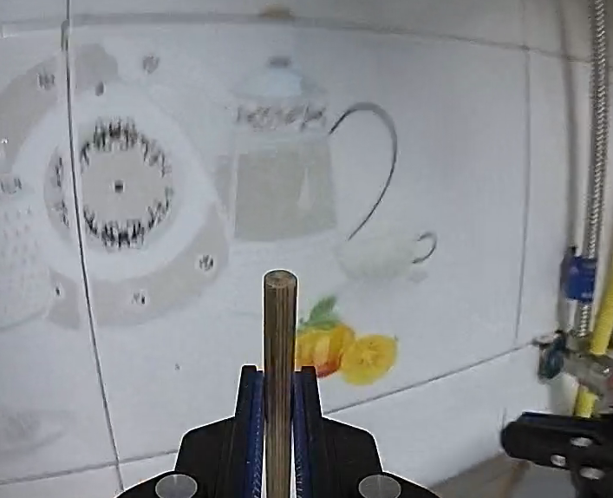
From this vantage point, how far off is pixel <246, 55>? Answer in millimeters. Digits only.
280

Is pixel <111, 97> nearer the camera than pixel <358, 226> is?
Yes.

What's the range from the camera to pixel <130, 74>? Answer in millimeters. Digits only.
253

